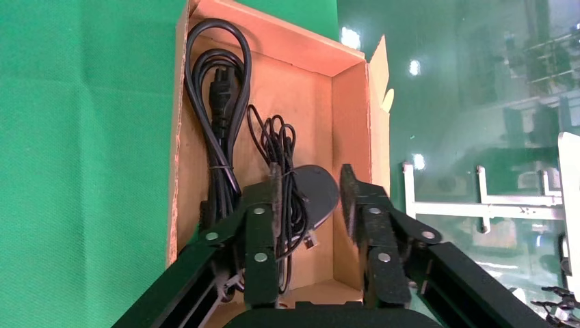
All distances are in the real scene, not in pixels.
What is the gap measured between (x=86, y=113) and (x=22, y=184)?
5.8 cm

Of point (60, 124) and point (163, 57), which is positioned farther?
point (163, 57)

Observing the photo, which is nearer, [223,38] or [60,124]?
[60,124]

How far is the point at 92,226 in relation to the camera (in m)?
0.200

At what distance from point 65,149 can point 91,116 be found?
0.027 metres

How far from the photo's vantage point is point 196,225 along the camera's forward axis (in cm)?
23.8

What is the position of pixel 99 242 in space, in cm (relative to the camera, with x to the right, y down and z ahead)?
(-13.2, 5.2, 20.2)

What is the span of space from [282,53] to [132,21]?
0.129 meters

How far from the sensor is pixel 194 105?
22.3cm

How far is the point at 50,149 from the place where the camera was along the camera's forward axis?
19.0 centimetres

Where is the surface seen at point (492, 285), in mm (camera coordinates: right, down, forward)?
(55, 32, 81)

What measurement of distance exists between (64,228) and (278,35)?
0.217 metres

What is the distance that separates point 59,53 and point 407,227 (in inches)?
9.27

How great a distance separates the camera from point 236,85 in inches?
9.98

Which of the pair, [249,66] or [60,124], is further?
[249,66]

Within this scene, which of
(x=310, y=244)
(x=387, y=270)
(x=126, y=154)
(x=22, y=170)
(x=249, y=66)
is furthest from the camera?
(x=310, y=244)

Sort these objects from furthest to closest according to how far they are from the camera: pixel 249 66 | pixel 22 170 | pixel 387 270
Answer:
pixel 249 66, pixel 22 170, pixel 387 270

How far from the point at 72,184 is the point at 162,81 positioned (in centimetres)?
9.7

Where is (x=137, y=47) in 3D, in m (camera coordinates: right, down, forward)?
(-0.117, -0.090, 0.223)

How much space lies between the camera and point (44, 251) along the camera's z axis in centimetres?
18.5

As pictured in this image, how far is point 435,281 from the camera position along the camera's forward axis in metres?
0.095

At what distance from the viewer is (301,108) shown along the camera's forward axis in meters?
0.313

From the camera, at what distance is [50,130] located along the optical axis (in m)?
0.190
